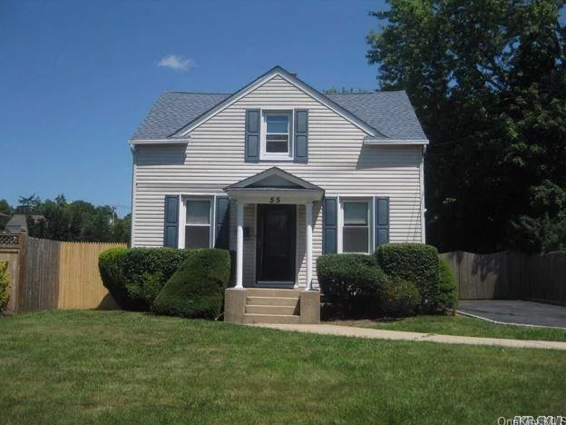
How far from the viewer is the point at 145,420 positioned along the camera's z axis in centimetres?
621

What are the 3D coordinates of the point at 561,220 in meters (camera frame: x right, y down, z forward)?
(10.26, 0.28, 23.39)

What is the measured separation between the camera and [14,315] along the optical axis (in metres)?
14.3

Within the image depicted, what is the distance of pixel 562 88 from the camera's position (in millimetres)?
26125

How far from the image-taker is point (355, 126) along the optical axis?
17.5 metres

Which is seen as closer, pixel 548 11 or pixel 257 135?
pixel 257 135

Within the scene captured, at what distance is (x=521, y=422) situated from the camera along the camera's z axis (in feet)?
20.4

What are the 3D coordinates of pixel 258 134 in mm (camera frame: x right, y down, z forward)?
(-686, -2133, 17484)

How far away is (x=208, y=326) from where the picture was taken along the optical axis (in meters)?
12.4

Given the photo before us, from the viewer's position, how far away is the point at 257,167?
17.4 metres

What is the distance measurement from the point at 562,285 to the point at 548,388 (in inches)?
565

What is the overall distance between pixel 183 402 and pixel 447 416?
2.74 metres

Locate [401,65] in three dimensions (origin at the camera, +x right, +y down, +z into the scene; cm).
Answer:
(586, -726, 3148)

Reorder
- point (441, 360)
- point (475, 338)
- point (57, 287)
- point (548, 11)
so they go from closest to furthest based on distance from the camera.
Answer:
point (441, 360) < point (475, 338) < point (57, 287) < point (548, 11)

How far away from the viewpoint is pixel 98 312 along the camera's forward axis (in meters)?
14.9

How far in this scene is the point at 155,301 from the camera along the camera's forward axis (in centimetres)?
1420

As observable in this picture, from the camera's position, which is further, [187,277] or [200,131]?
[200,131]

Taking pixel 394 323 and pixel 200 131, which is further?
pixel 200 131

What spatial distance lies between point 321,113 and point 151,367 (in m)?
10.6

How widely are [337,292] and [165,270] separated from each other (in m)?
4.17

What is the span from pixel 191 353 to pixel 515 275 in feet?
56.2

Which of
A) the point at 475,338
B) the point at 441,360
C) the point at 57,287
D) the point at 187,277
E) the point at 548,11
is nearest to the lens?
the point at 441,360

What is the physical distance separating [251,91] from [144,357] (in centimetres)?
1013
